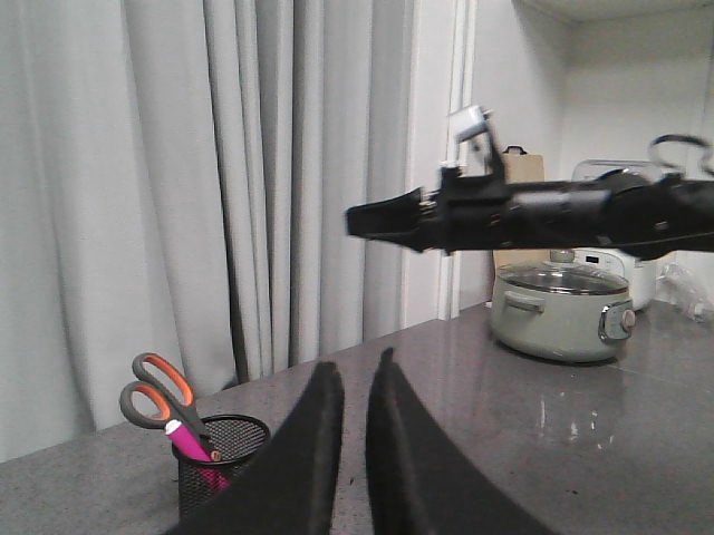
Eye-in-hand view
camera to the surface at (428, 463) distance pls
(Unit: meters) Looks like 0.076 m.
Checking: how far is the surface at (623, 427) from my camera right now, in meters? Its depth is about 0.755 m.
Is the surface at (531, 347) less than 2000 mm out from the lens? yes
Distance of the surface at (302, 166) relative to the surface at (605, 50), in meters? Roughly 1.016 m in a straight line.
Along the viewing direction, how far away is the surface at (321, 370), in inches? I'd say 4.3 in.
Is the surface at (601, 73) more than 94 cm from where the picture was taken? yes
